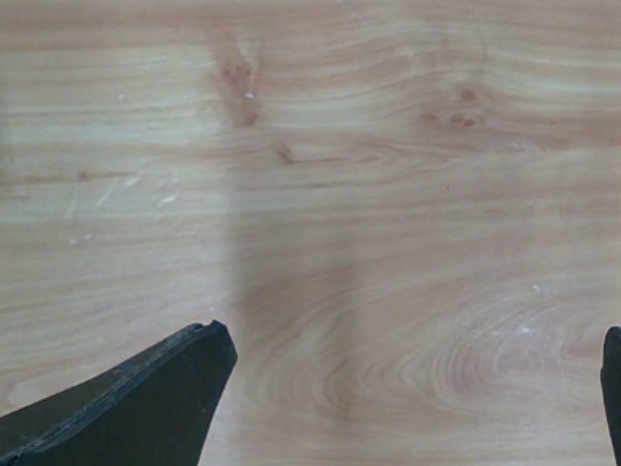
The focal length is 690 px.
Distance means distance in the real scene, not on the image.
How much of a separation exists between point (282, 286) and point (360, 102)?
0.080 m

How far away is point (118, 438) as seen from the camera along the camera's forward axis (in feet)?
0.336

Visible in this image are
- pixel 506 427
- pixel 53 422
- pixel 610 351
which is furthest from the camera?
pixel 506 427

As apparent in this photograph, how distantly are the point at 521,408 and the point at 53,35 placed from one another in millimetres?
235

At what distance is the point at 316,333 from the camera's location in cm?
27.3

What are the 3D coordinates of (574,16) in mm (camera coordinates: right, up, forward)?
(111, 91, 277)

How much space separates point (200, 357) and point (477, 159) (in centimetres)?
17.2

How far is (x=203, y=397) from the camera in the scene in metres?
0.143

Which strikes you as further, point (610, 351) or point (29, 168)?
point (29, 168)

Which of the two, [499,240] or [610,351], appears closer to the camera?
[610,351]

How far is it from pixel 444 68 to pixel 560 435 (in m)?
0.159

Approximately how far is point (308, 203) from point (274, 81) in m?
0.050

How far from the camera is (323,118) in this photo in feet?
0.907

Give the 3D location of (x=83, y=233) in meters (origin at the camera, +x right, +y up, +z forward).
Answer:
(-0.085, -0.001, 0.275)

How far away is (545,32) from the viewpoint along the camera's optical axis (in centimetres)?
27.7

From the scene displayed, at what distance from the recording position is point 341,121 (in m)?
0.276

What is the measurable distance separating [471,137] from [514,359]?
0.306 ft

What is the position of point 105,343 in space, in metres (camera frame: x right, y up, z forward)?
(-0.077, -0.042, 0.274)

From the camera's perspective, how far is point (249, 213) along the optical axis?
0.903 feet

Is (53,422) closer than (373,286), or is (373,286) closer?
(53,422)

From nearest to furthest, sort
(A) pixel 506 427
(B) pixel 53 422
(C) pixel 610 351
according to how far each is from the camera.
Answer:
(B) pixel 53 422, (C) pixel 610 351, (A) pixel 506 427

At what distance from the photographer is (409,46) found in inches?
10.91

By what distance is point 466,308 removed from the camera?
27.4 cm
